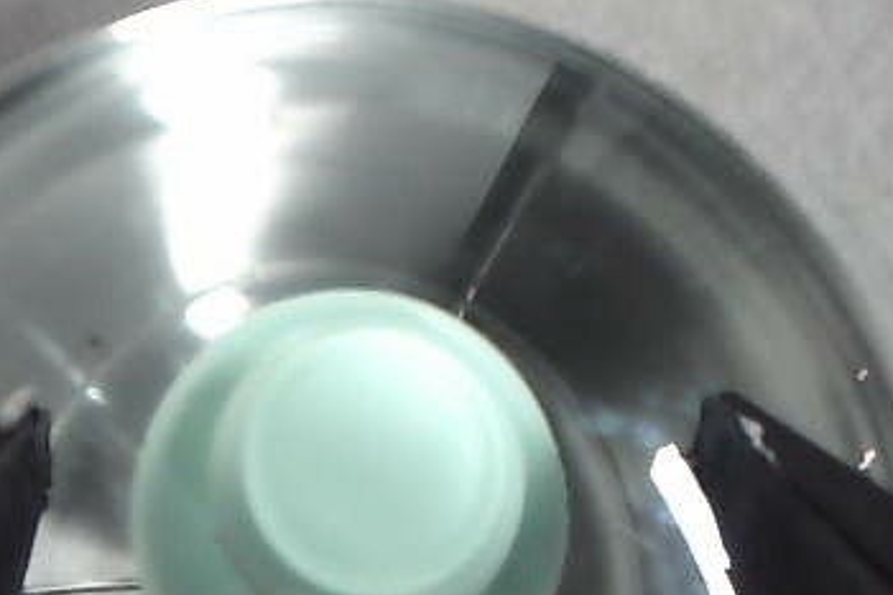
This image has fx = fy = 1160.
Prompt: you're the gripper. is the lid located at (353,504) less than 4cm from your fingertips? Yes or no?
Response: Yes

